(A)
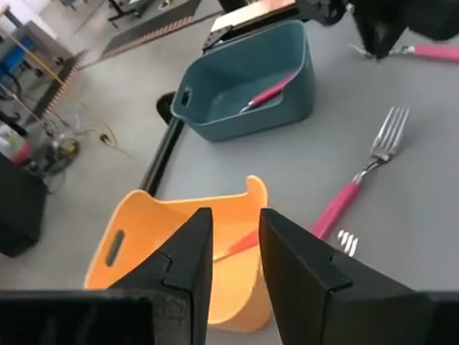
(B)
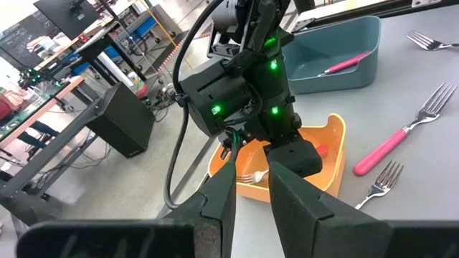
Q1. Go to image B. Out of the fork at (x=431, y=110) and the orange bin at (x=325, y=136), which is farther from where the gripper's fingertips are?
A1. fork

